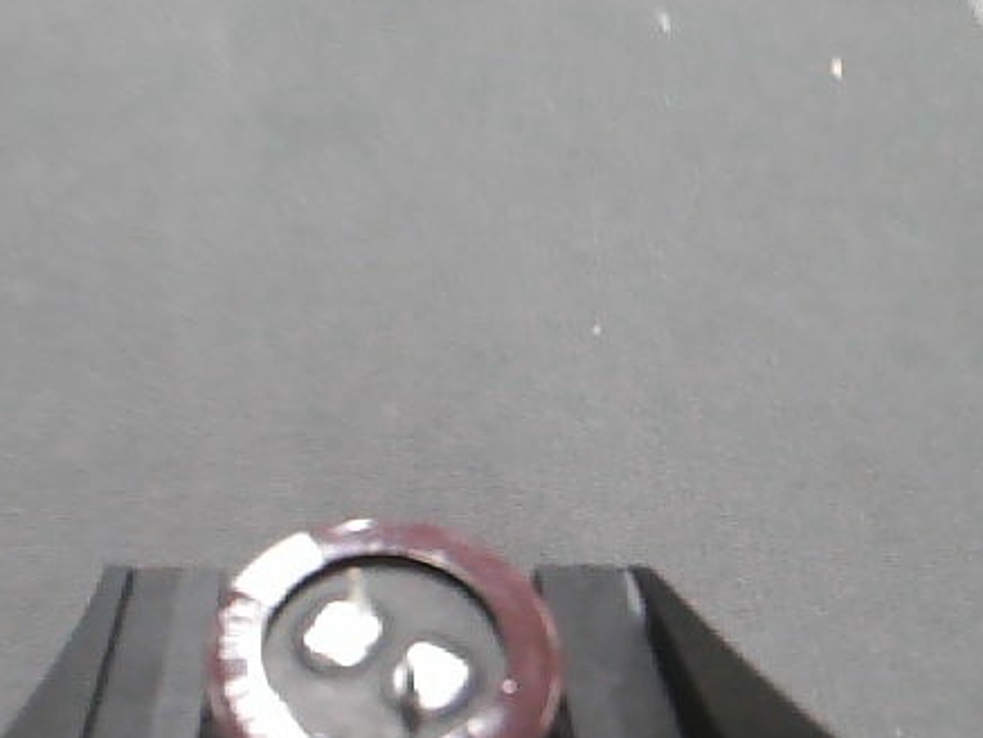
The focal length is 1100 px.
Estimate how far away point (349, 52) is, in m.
0.62
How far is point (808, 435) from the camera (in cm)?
45.3
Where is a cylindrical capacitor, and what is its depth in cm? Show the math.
Position in the image: (385, 673)
Endpoints: (214, 721), (552, 721)
Apparent span = 552 - 214 = 338 px
True span: about 2.6 cm
Distance = focal length * true span / apparent span = 1100 * 2.6 / 338 = 8.5 cm
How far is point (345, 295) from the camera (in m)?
0.49
